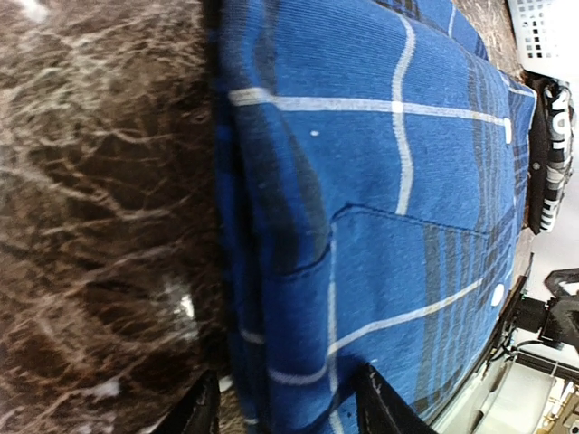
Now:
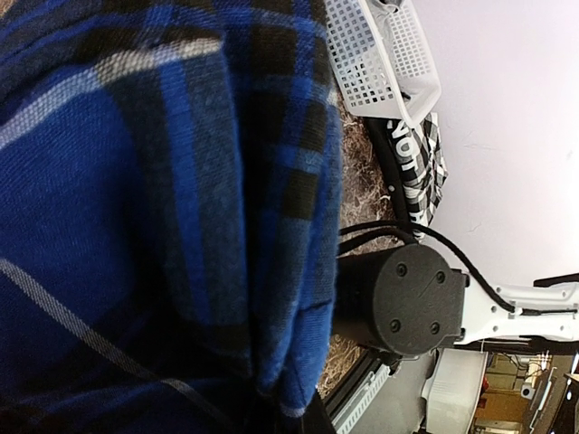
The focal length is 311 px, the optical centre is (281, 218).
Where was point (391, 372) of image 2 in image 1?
[482, 378]
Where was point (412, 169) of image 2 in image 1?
[562, 150]
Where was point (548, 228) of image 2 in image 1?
out of view
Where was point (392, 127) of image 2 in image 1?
[552, 97]
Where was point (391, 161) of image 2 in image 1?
[542, 135]
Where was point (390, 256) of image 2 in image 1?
moved
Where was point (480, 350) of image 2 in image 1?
[551, 373]
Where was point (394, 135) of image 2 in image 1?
[554, 106]
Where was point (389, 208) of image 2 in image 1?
[528, 188]
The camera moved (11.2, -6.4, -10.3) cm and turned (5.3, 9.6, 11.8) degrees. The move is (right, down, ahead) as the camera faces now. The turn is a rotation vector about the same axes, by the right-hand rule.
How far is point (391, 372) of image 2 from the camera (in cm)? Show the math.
In image 1: (482, 378)
Lens distortion: too large to triangulate
Depth ≈ 56.0 cm
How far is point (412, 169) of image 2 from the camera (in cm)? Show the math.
In image 1: (562, 150)
Lens distortion: too large to triangulate
Depth ≈ 51.9 cm
